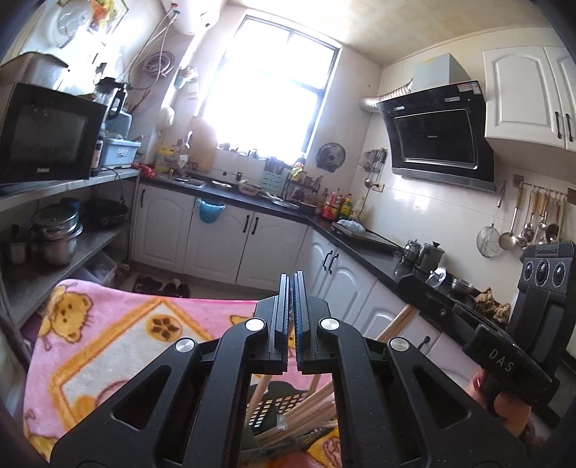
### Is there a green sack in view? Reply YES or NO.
NO

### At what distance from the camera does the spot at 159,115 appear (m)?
roughly 1.4 m

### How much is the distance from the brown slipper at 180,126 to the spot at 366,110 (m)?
I can't tell, because I don't see any brown slipper.

